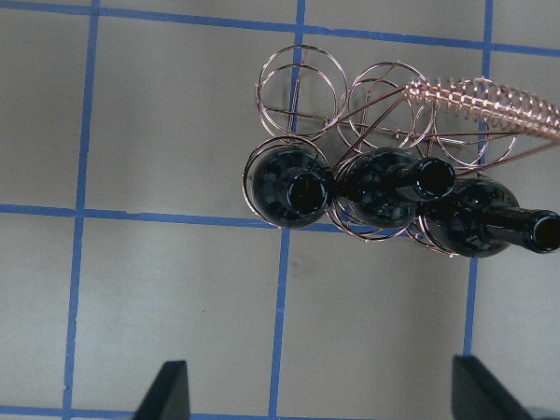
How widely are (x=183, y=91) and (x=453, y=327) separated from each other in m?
0.440

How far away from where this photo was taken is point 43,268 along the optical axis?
1.680 feet

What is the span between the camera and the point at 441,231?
1.248 ft

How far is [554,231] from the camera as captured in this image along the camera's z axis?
276 mm

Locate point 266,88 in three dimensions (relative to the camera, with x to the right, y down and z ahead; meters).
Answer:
(-0.016, -0.147, 0.520)

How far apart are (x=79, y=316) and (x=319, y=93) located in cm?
39.1

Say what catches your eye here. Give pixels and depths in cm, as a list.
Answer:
- coil handle (492, 106): 20.5 cm
- bottles (394, 184): 32.6 cm

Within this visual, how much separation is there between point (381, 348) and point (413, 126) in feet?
0.904

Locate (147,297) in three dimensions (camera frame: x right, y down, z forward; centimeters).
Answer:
(-15.7, 10.4, 51.9)

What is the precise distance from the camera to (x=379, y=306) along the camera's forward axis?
0.532 m

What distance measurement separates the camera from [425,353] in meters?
0.536

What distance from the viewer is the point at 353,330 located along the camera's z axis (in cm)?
53.1

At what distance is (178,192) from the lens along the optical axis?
517mm

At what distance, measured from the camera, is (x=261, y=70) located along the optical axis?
0.517 meters

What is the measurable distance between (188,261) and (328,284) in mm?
172
